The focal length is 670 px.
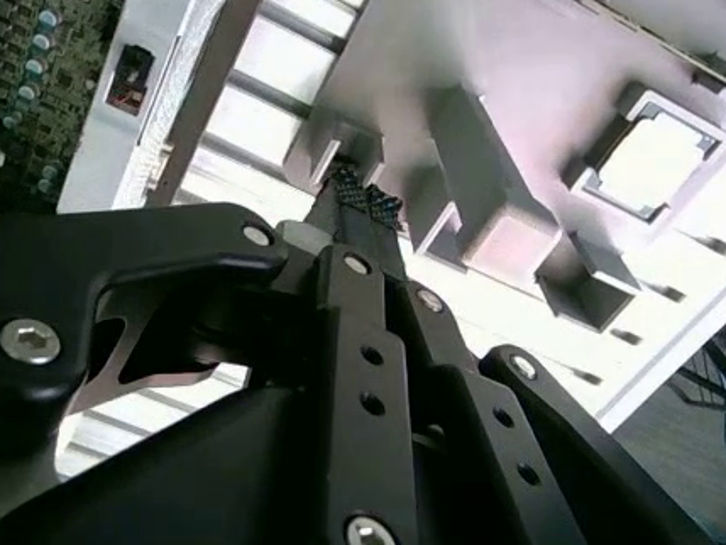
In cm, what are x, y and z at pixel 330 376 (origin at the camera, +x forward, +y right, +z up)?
(8.5, -0.4, -1.3)

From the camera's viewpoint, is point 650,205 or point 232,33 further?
point 650,205

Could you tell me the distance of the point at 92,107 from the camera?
18.7 centimetres

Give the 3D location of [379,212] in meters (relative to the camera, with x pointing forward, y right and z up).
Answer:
(0.160, 0.004, 0.014)

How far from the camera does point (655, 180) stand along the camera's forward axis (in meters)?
0.374

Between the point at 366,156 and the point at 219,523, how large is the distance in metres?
0.305

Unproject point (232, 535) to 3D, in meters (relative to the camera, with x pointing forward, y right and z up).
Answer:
(0.065, -0.013, -0.026)

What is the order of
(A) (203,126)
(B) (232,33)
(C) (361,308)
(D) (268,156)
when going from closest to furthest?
1. (C) (361,308)
2. (B) (232,33)
3. (A) (203,126)
4. (D) (268,156)

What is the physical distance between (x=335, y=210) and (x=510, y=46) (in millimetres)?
234

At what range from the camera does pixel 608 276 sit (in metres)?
0.379

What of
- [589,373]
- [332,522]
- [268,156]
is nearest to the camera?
[332,522]

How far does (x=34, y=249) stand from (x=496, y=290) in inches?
14.81

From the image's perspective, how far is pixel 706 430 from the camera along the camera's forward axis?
5.520ft

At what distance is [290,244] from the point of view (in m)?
0.128

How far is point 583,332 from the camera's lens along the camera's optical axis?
457 millimetres

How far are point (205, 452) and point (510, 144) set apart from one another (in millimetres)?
331

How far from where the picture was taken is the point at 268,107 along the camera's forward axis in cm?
36.4

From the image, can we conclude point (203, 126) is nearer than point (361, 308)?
No

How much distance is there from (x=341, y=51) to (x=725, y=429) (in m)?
1.663

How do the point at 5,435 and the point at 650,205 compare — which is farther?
the point at 650,205

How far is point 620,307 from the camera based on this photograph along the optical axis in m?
0.392

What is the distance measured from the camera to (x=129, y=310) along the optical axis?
92 mm
